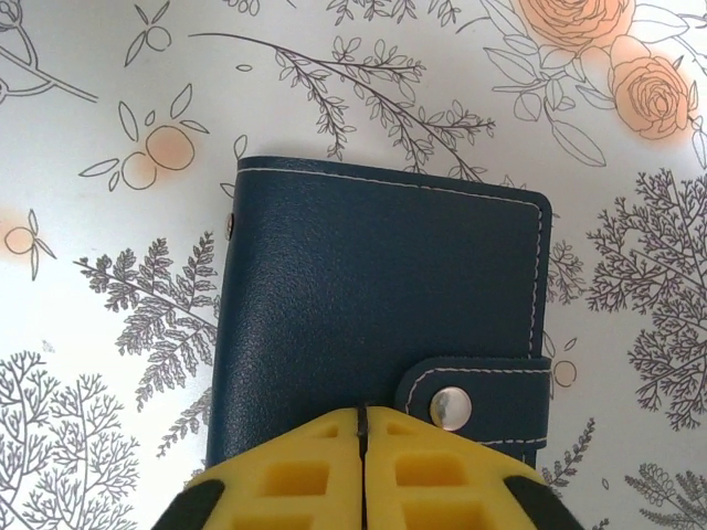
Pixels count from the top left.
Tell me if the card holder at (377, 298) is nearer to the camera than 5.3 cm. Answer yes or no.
No
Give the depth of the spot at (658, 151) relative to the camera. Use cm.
About 13.2 cm.
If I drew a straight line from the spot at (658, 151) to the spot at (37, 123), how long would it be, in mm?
That's roughly 177 mm.
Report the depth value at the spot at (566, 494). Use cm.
It's roughly 12.1 cm from the lens.
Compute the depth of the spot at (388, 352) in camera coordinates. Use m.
Looks like 0.096 m.
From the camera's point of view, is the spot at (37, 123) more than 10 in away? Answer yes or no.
No
